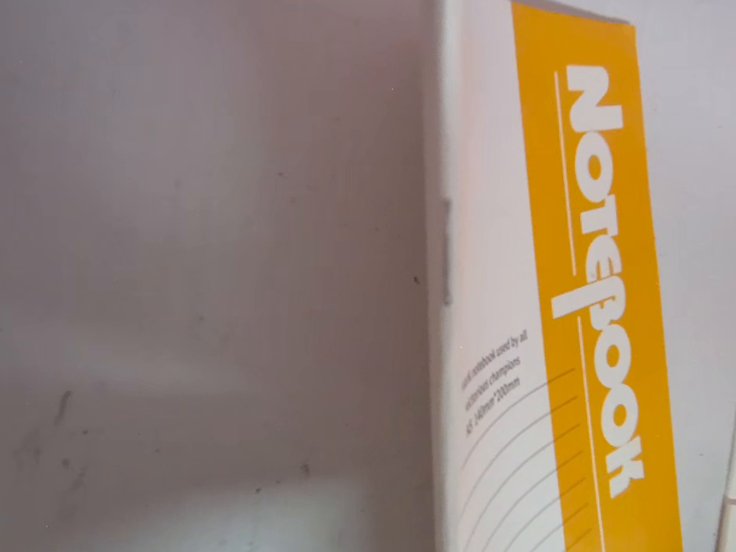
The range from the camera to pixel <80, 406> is 0.098 m.
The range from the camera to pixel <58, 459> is 0.096 m.
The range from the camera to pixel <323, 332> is 0.117 m.
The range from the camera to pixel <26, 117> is 0.097 m.
